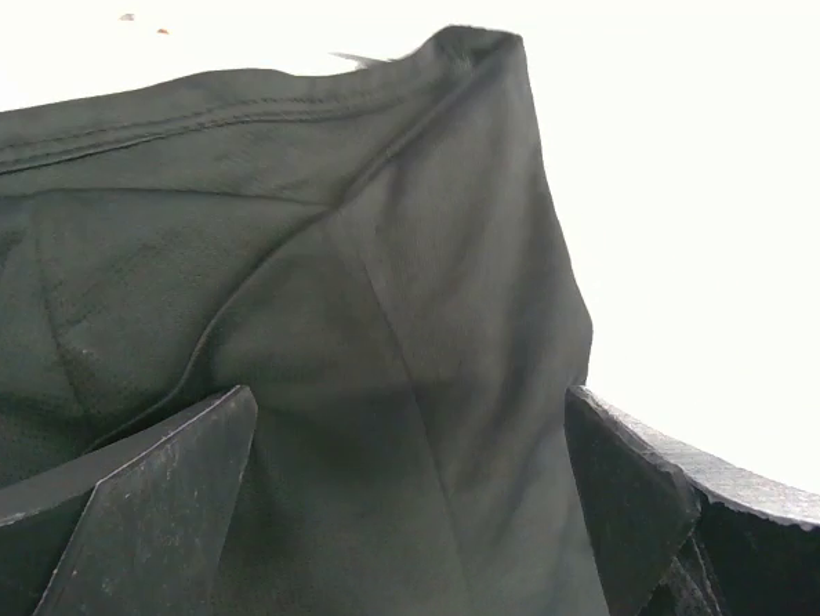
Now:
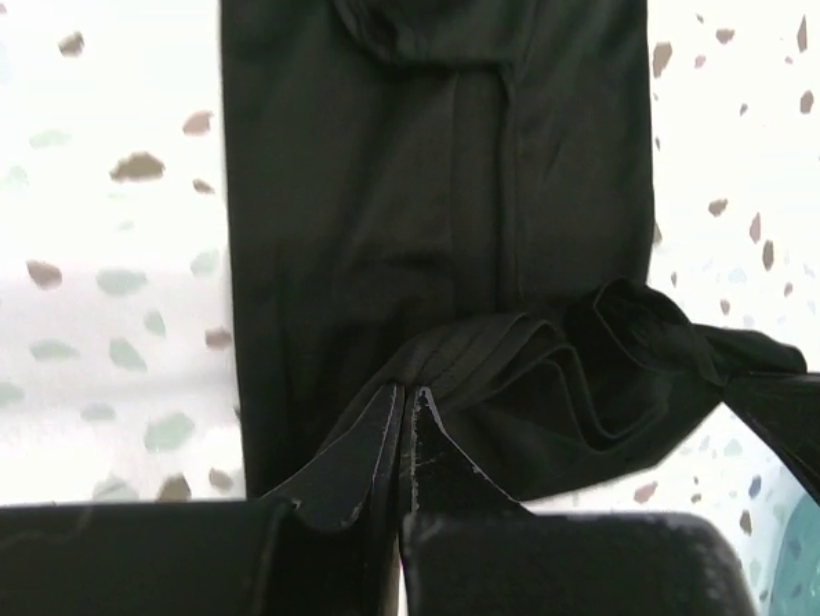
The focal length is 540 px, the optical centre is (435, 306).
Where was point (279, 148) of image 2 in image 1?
out of view
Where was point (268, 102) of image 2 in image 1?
out of view
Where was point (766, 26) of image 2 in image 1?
out of view
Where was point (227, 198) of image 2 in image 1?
out of view
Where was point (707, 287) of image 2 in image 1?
out of view
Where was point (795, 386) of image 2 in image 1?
moved
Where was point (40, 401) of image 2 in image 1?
out of view
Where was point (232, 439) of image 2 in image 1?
out of view
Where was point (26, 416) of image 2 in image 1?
out of view
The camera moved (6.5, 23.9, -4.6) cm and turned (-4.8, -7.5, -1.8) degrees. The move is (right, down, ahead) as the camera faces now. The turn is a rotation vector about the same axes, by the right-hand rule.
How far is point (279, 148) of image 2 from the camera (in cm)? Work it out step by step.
Match in image 1: out of view, so can't triangulate
Depth by eye ≈ 22.7 cm
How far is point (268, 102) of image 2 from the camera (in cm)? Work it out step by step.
Match in image 1: out of view, so can't triangulate
Depth by eye ≈ 22.4 cm
